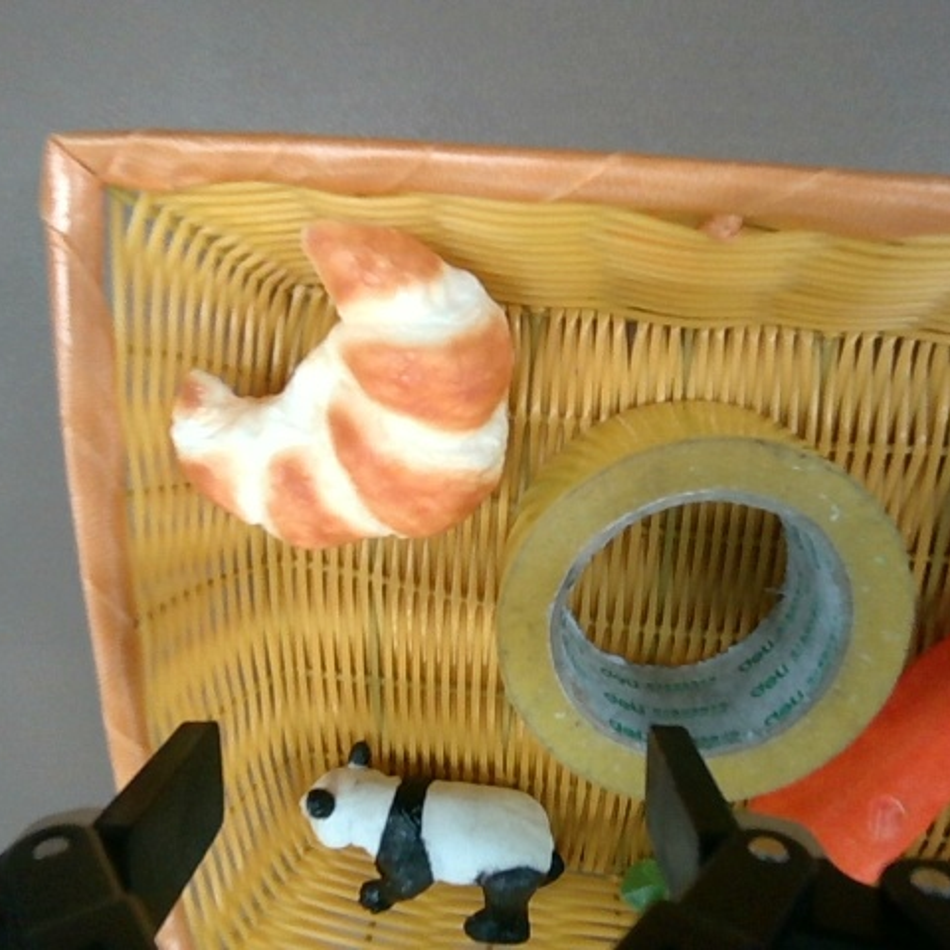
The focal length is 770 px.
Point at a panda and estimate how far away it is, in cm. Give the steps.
Pixel: (436, 830)
Endpoints: (300, 808), (551, 881)
Size in the image = √((551 − 300)² + (881 − 808)²) = 261 px
Actual size ≈ 9.1 cm
Depth = focal length × actual size ÷ size in the image = 770 × 9.1 ÷ 261 = 26.8 cm
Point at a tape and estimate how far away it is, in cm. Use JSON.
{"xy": [525, 616], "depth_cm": 21.3}
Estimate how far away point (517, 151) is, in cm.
16.9
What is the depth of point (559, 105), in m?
0.224
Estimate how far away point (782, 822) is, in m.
0.129
